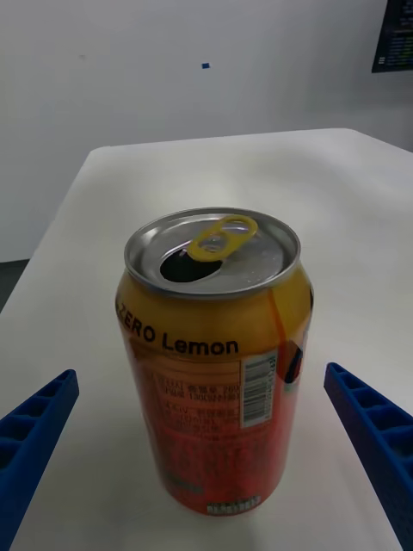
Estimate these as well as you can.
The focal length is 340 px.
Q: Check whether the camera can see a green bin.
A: No.
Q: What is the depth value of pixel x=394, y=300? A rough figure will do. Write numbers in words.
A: Twenty-eight centimetres.
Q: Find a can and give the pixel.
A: x=215, y=362
